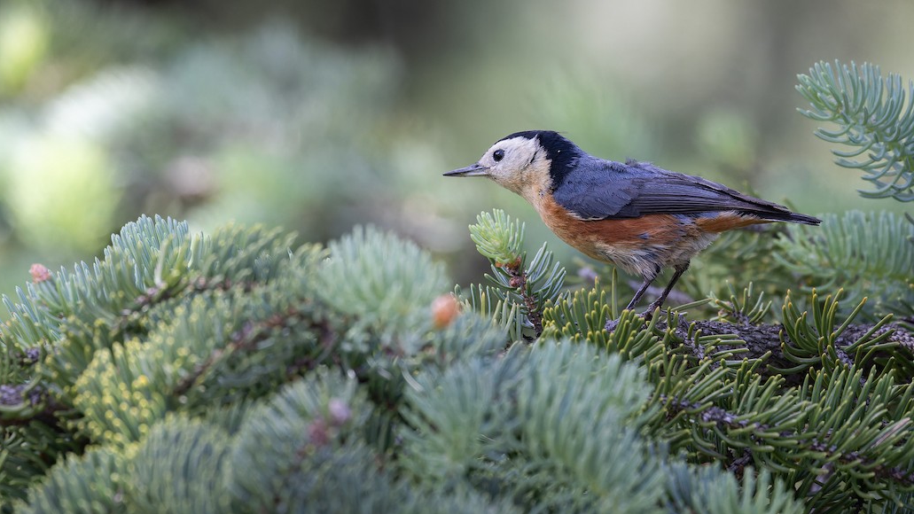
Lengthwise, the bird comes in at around 125 mm.
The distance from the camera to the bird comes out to 451 mm.
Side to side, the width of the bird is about 49 mm.
